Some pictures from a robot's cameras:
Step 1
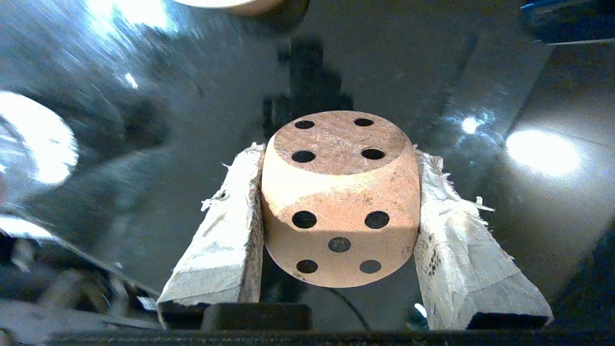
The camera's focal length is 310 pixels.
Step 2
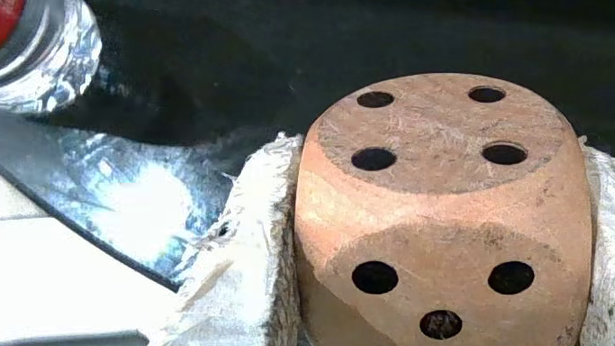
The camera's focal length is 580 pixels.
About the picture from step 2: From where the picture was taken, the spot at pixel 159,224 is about 27.2 centimeters away.
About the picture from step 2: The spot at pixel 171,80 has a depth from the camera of 28.9 centimeters.
